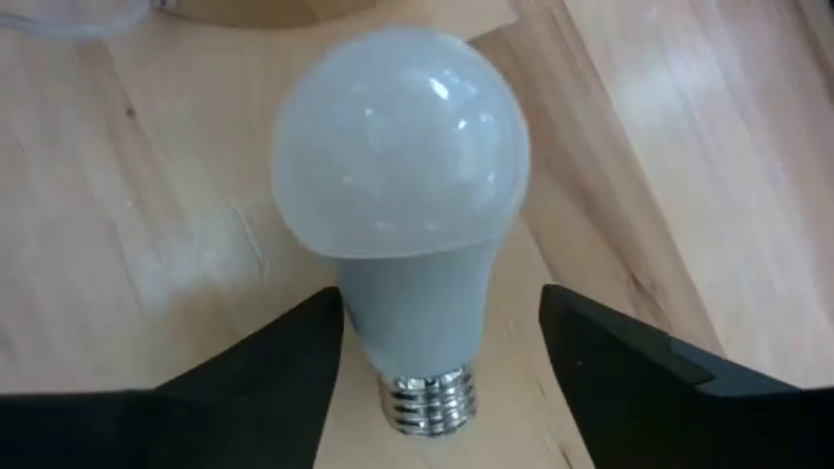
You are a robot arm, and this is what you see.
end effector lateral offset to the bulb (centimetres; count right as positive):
-1.3
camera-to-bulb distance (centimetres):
8.7
